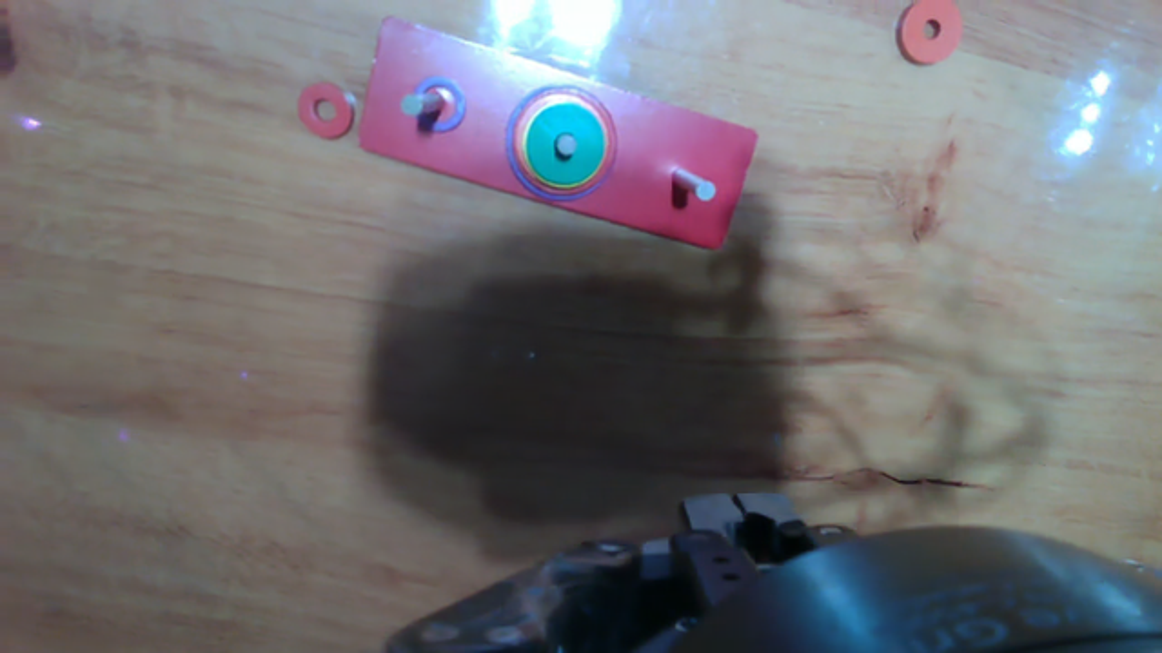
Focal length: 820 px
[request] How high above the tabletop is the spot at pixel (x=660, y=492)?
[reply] 0 millimeters
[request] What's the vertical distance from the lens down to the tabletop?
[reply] 403 millimeters
